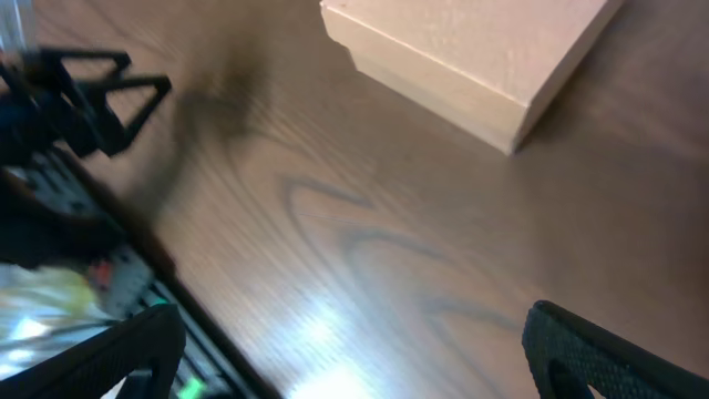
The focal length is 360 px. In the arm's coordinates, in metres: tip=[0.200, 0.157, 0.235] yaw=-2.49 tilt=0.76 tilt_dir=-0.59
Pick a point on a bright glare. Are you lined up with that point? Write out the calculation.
Bright glare: pixel (316, 334)
Going straight down, the gripper lands at: (433, 312)
Gap right in the picture ≈ -0.111 m
Gap up in the picture ≈ -0.022 m
Picture right, in the arm's axes = (cos(yaw), sin(yaw)) = (cos(-2.49), sin(-2.49)) = (-0.795, -0.606)
Picture up, in the arm's axes = (-sin(yaw), cos(yaw)) = (0.606, -0.795)
Move = gap right × picture right + gap up × picture up = -0.111 × (-0.795, -0.606) + (-0.022) × (0.606, -0.795) = (0.075, 0.085) m
Goal = tip + move = (0.200, 0.157) + (0.075, 0.085) = (0.275, 0.242) m
Distance to move = √(0.075² + 0.085²) = 0.113 m
Lined up (within 0.02 m)? 0.113 ≥ 0.02, so no
